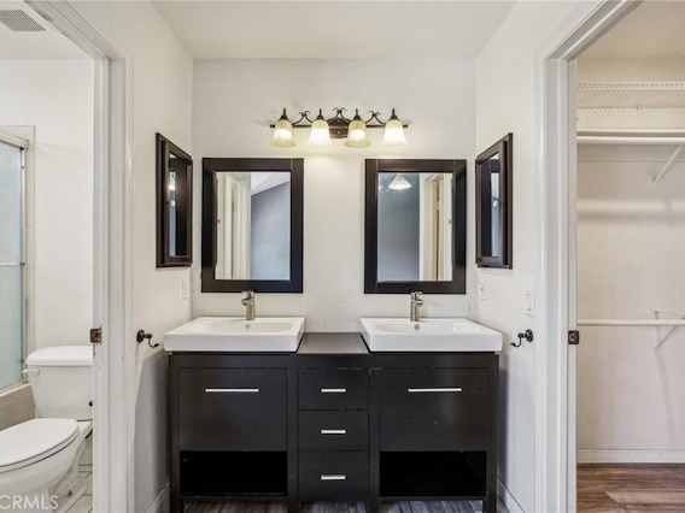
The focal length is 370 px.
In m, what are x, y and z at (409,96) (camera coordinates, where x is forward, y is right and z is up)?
(2.30, 0.42, 1.00)

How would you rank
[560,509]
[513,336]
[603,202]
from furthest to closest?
[603,202], [513,336], [560,509]

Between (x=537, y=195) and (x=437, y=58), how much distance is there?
48.6 inches

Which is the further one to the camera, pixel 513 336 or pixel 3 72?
pixel 3 72

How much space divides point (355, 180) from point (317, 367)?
117cm

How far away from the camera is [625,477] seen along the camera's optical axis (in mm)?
2117

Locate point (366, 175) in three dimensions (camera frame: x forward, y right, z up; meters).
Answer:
(2.27, 0.15, 0.50)

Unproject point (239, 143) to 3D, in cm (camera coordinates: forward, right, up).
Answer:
(228, -64, 70)

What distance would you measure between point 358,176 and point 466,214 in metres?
0.71

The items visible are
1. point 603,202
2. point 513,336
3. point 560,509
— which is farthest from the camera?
point 603,202

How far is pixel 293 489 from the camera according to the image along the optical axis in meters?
1.72

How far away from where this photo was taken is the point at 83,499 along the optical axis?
1989 mm

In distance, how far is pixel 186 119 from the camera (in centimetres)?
217

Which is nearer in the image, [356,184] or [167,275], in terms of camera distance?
[167,275]

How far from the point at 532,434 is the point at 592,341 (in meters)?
0.99

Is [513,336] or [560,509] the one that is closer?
[560,509]

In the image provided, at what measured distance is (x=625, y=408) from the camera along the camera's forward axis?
2225mm

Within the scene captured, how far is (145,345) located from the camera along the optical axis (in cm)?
166

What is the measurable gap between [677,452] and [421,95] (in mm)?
2659

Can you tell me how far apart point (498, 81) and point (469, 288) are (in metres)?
1.18

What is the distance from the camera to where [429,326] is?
7.00 feet

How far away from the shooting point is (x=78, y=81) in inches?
89.5

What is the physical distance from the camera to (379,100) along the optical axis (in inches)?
90.5
